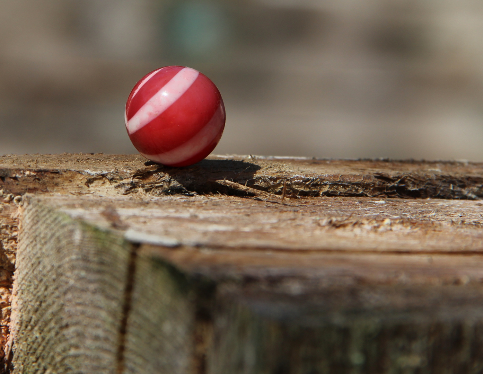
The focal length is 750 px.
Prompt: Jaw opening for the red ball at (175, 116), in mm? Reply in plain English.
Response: The true width of the red ball at (175, 116) is 16 mm.

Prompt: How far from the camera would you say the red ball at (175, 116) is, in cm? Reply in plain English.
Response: The red ball at (175, 116) sits 11.8 cm from the camera.

